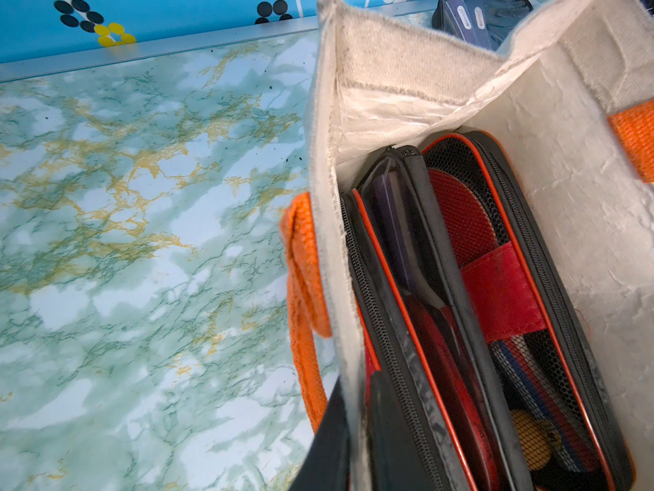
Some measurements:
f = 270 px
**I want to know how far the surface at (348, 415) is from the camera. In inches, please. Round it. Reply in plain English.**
Looks like 3 inches.

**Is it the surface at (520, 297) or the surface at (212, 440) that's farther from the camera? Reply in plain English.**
The more distant is the surface at (212, 440).

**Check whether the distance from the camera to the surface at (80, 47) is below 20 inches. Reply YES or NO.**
YES

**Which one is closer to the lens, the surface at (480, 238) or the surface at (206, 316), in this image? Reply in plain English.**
Pretty sure it's the surface at (480, 238).

